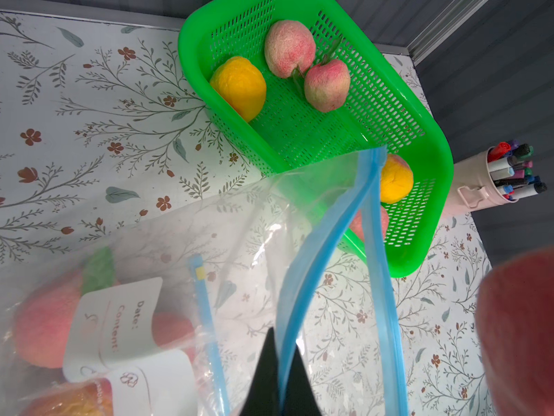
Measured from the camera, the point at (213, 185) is 12.2 inches away.
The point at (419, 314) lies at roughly 15.3 inches from the camera.
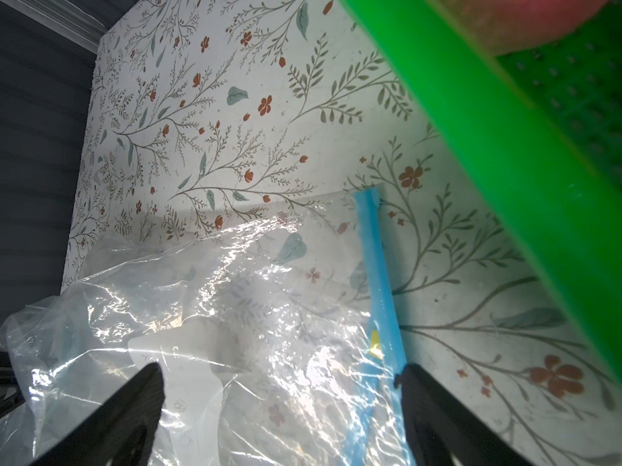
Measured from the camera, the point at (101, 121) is 17.4 inches away.
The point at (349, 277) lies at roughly 6.9 inches from the camera.
